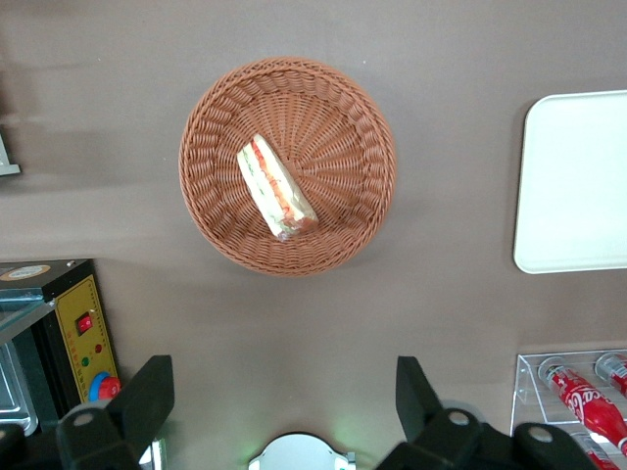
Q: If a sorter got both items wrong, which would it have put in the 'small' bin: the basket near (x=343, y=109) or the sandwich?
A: the basket
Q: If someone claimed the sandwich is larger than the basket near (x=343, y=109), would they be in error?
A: yes
